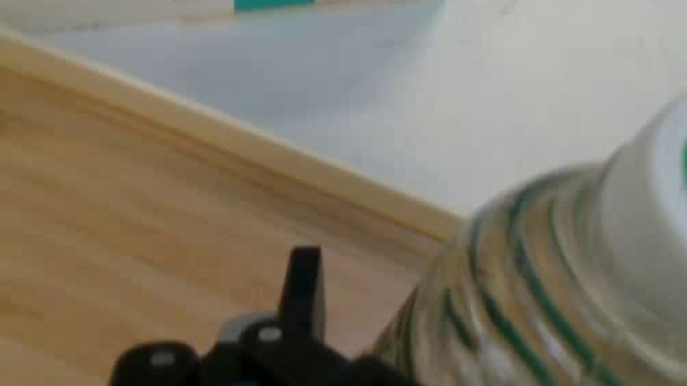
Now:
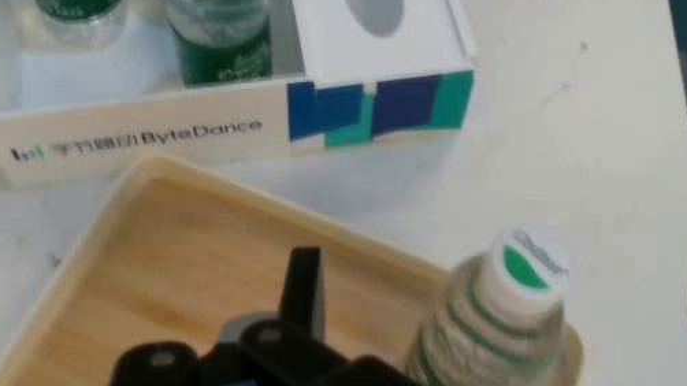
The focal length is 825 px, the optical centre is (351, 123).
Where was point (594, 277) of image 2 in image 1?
hidden
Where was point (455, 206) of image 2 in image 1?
[446, 104]
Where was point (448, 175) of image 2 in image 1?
[434, 58]
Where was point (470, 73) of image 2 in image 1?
out of view
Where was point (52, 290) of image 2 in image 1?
out of view
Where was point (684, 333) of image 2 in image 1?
out of view
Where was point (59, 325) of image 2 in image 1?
out of view
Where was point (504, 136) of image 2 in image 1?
out of view
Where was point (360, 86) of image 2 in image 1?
out of view
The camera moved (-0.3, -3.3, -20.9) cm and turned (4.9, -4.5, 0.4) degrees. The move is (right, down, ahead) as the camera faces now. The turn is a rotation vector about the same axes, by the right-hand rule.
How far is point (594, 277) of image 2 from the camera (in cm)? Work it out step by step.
Same point in image 1: hidden, so can't triangulate
Depth by eye: about 51.6 cm
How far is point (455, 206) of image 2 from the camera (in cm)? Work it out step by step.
Same point in image 1: (446, 104)
Lens distortion: small
Without the rotation = (446, 104) rotated by (-4.9, 4.5, -0.4) degrees = (513, 174)
Shift in x = 513 - 455 = 58 px
Pixels from centre = 513 - 351 = 162 px
Depth = (focal length * move right - pixels from centre * move ahead) / shift = (825 * (-0.3) - 162 * (-20.9)) / 58 = (-247.5 - (-3385.8)) / 58 = 3138.3 / 58 = 54.1 cm
